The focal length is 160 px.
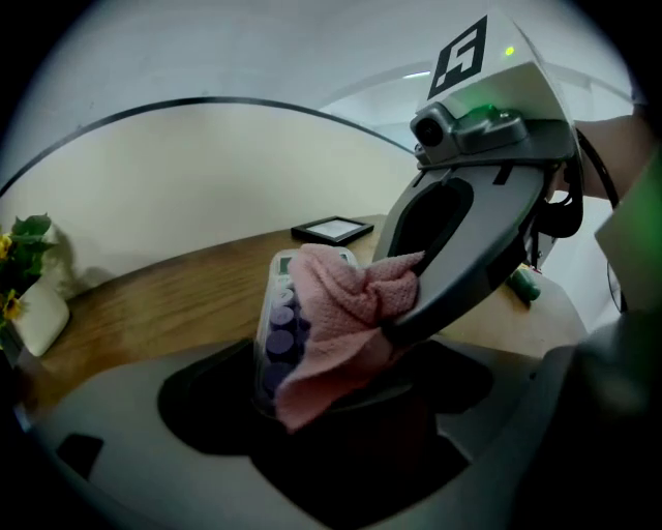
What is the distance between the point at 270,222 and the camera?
0.310 meters

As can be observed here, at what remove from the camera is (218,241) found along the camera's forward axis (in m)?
0.254

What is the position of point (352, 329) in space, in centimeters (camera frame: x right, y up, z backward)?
(0.9, -3.2, -7.2)

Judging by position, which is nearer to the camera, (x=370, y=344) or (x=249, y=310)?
(x=370, y=344)

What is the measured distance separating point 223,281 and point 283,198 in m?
0.216

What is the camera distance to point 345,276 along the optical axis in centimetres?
8.0

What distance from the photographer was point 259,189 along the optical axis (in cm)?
26.8

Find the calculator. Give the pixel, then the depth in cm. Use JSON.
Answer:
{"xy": [275, 311], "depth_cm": 8.2}

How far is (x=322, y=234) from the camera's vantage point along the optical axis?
0.275 metres

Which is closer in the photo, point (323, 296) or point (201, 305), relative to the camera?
point (323, 296)

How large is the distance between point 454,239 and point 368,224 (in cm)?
29.9

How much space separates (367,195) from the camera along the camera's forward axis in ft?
1.537

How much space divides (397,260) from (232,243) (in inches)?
11.30

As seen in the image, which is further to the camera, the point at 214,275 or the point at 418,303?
the point at 214,275

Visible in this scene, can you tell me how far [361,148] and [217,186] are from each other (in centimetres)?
37.4

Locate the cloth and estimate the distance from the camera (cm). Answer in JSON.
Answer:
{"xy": [340, 311], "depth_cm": 7.3}

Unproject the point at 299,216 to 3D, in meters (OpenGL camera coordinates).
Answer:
(-0.080, 0.108, -0.350)

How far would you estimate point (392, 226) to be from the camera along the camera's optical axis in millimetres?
117

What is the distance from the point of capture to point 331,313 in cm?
7.2
